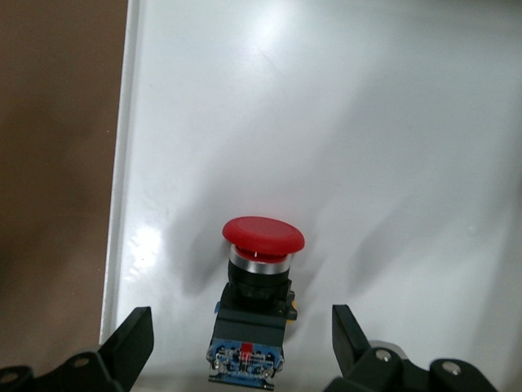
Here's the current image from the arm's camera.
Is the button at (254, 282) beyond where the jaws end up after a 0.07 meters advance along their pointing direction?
No

